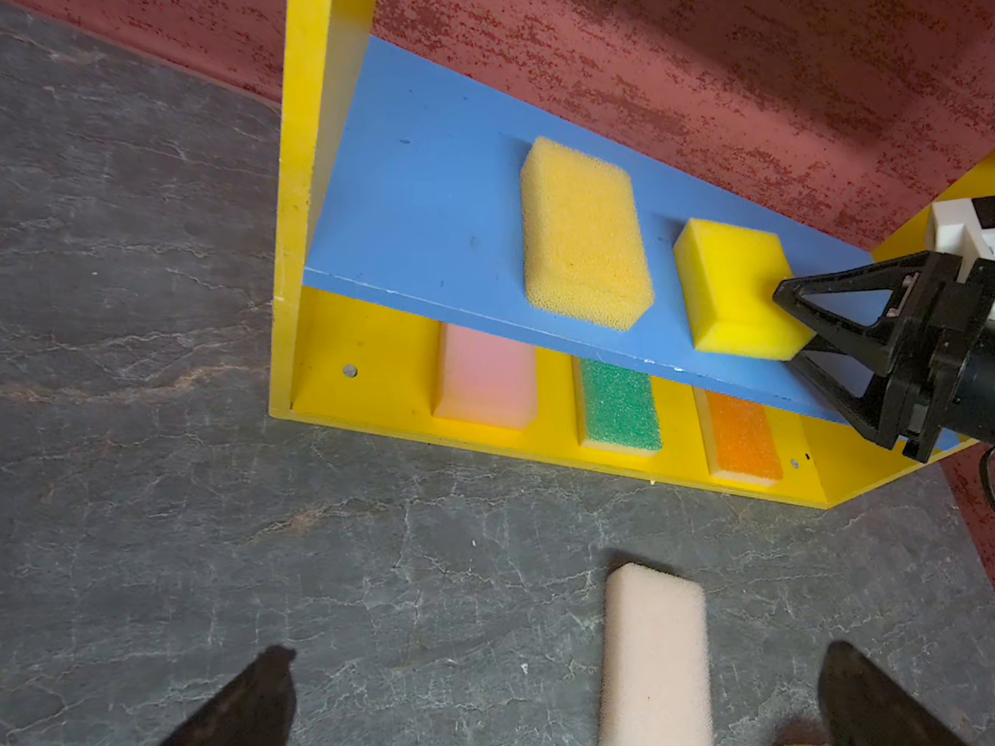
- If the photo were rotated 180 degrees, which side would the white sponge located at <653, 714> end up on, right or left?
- Left.
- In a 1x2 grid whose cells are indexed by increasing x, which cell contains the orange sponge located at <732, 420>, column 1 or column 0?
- Column 1.
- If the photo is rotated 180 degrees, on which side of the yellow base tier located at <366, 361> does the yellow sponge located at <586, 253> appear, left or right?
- Left.
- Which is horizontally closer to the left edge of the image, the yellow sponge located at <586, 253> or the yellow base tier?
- The yellow base tier.
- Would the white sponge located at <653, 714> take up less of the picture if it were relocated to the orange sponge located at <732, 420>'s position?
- Yes.
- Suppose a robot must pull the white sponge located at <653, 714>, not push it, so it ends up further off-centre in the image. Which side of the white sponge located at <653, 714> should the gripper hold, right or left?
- Right.
